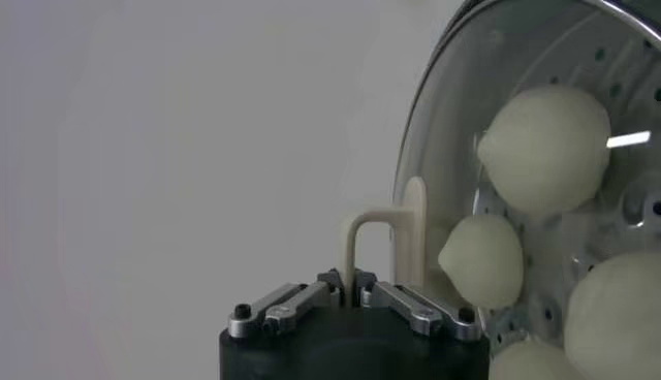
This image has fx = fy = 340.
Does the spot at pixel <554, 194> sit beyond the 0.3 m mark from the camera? nope
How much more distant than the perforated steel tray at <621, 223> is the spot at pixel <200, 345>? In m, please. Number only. 0.338
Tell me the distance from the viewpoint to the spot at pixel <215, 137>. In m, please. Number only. 0.523
